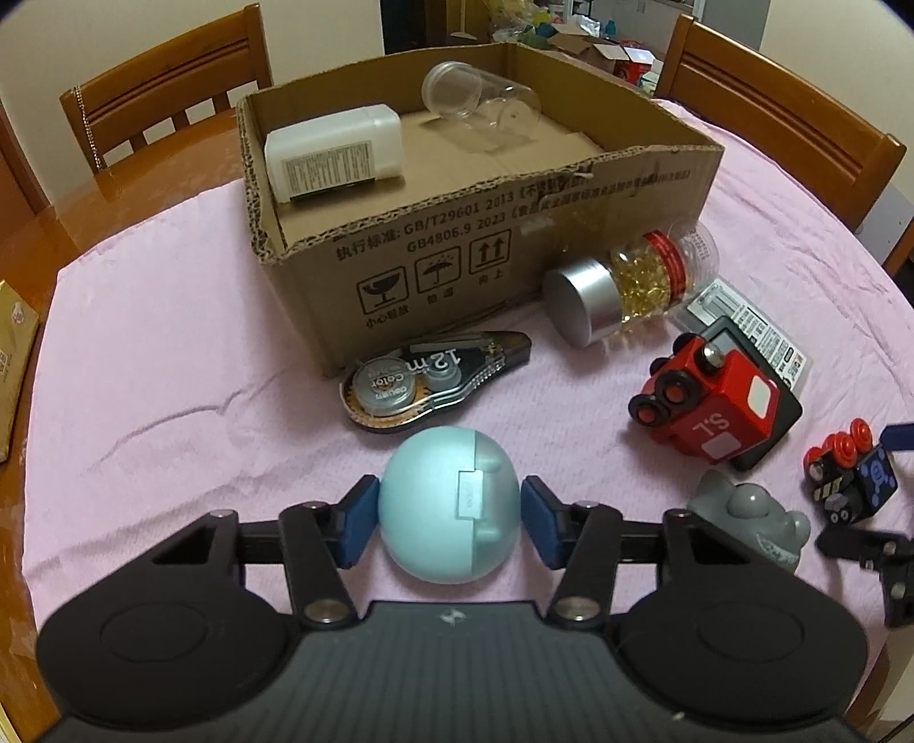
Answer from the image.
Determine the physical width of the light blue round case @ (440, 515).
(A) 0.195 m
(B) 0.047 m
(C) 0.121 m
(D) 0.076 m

B

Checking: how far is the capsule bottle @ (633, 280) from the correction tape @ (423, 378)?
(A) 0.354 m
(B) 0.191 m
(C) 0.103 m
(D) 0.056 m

C

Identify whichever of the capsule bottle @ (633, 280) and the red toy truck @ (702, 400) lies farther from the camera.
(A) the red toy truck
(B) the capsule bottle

B

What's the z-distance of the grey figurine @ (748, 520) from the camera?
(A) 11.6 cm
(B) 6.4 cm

A

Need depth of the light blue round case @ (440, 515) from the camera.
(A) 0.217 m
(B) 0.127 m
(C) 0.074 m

B

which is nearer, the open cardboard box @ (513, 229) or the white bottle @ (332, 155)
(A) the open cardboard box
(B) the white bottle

A

